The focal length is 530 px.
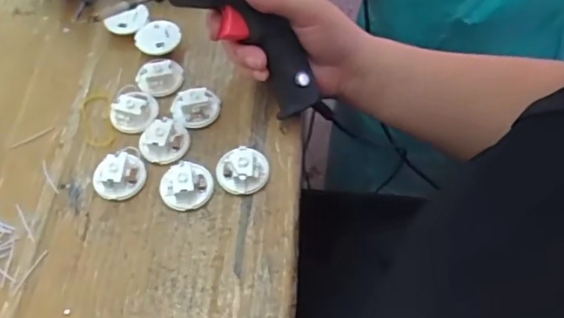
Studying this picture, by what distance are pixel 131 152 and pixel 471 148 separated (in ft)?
0.900

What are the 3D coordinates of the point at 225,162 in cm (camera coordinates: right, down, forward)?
(-4.2, 0.3, 39.3)

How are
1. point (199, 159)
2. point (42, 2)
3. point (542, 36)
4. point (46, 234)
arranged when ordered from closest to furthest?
point (46, 234), point (199, 159), point (42, 2), point (542, 36)

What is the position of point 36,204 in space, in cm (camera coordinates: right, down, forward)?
(-18.3, 3.4, 38.4)

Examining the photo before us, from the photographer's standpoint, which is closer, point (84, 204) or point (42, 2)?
point (84, 204)

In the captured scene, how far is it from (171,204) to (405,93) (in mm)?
204

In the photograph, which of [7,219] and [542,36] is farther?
[542,36]

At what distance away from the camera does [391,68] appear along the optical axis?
41.8 centimetres

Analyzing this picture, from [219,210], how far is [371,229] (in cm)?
17.0

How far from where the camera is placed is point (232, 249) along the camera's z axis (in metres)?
0.368

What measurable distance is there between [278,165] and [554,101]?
0.196m

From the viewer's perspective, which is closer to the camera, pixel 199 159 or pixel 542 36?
pixel 199 159

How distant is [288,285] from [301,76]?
0.152 meters

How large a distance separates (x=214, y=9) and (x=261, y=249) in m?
0.176

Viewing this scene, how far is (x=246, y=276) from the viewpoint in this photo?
0.357 m

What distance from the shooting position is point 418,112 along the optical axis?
43.5 cm

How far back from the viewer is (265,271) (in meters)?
0.359

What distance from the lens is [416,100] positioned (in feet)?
1.414

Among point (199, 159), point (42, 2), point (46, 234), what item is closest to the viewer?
point (46, 234)

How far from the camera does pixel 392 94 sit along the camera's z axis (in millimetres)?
428

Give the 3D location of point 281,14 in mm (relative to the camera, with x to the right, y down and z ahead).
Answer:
(0, -105, 379)

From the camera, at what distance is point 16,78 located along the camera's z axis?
0.447m

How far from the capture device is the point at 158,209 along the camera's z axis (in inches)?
14.99
